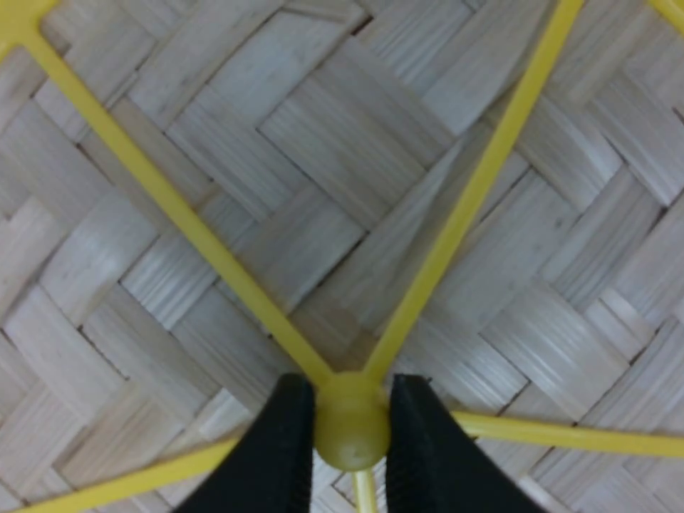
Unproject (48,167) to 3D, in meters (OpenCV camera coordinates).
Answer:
(-0.060, -0.018, 0.131)

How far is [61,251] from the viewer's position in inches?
5.19

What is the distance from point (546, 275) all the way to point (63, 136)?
0.101 m

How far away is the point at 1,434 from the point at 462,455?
0.334 ft

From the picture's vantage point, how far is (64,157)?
13.1 centimetres

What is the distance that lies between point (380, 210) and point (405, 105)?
2.1 cm

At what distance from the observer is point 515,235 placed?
130mm

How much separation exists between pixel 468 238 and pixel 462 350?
0.076ft

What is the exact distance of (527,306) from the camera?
5.13 inches

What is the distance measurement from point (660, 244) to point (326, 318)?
2.69 inches

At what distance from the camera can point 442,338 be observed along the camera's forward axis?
0.131m

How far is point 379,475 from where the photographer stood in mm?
130

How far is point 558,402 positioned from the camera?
132mm

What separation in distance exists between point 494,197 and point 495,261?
0.013 metres

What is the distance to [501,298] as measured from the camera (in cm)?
13.1

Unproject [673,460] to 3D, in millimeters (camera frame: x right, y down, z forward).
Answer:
(69, 42, 134)

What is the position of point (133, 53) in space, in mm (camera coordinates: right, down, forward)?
(-42, -41, 129)

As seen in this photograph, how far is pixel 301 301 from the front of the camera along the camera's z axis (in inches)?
5.13
